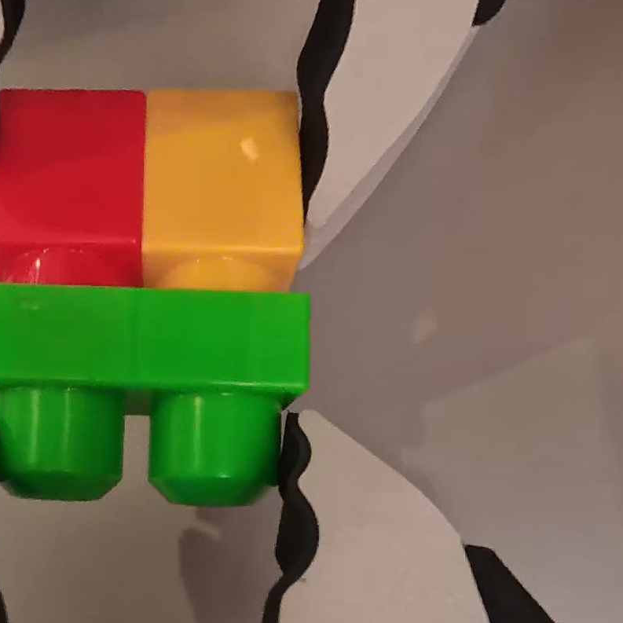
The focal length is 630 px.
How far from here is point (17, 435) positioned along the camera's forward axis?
4.20 inches

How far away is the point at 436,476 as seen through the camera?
0.215 meters

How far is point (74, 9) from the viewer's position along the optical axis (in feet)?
0.894

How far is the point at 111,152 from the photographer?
132 millimetres

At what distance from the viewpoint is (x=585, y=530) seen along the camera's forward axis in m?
0.211

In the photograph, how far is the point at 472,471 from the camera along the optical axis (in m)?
0.216

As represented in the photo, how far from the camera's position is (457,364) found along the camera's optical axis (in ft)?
0.746

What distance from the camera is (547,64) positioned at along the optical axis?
0.263m

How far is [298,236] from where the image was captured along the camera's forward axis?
133 millimetres

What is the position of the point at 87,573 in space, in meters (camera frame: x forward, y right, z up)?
(0.197, -0.077, -0.091)
